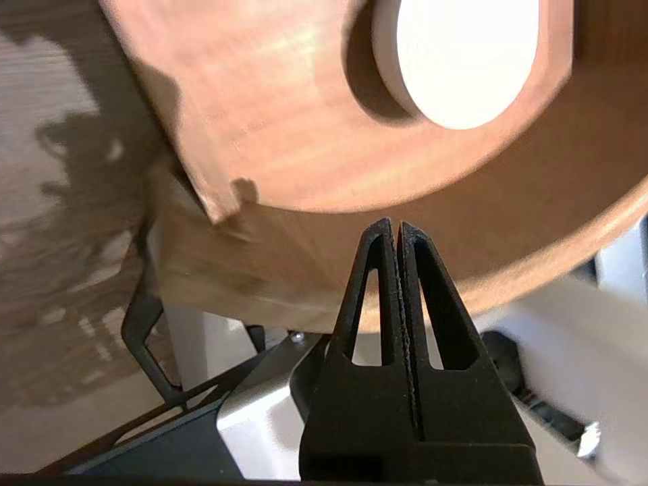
Determine the additional camera distance of the point at (279, 449) over the point at (465, 113).
94 millimetres
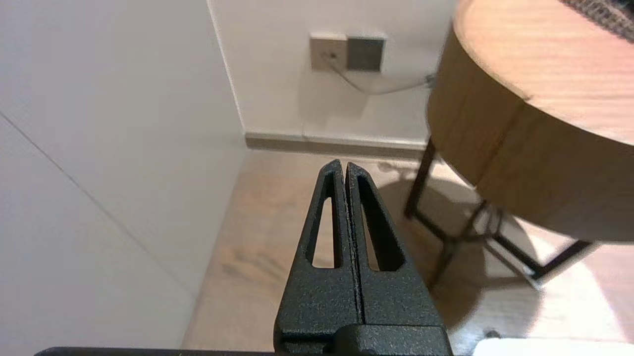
Determine the additional camera distance of the point at (303, 182) over the point at (126, 248).
549 millimetres
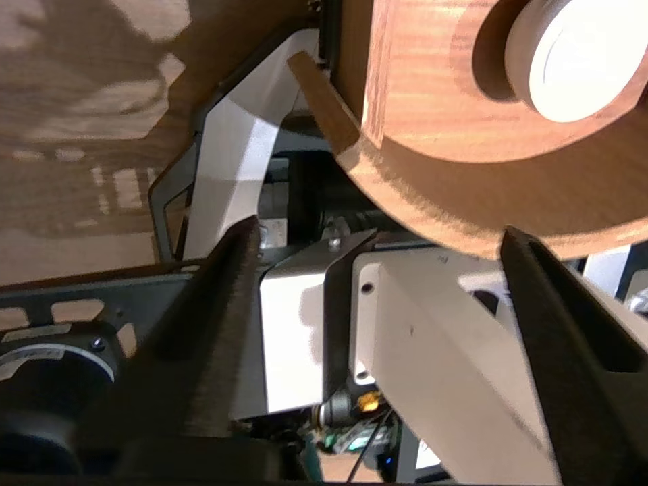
Determine the additional camera distance of the point at (43, 298) over the point at (20, 410).
59 millimetres
